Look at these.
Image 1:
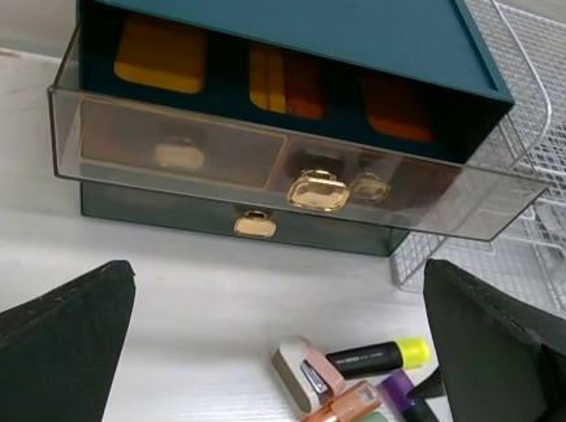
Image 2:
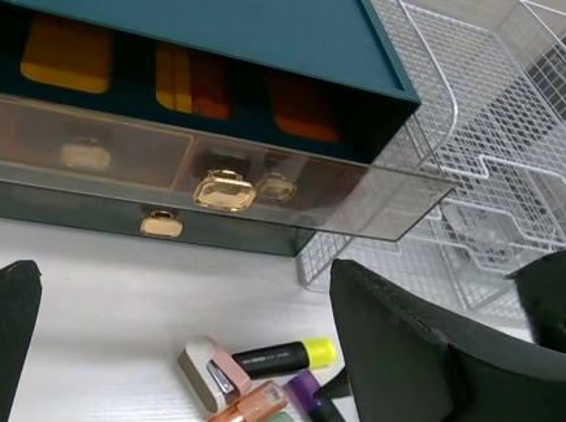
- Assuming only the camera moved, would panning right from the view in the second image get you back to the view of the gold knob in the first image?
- No.
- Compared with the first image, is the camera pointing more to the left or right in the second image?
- Right.
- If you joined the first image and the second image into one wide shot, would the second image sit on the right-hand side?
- Yes.
